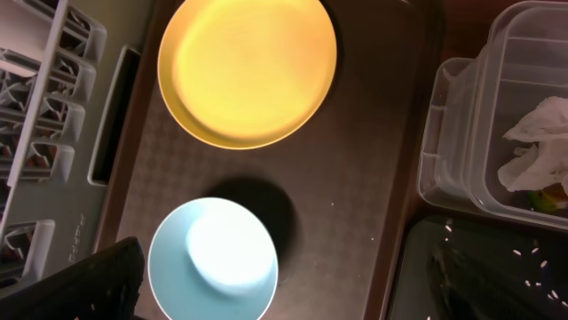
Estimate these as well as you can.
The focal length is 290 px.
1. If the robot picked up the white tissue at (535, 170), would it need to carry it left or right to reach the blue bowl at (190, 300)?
Left
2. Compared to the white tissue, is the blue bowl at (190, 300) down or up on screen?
Down
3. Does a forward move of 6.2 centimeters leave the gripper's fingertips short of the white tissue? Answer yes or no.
Yes
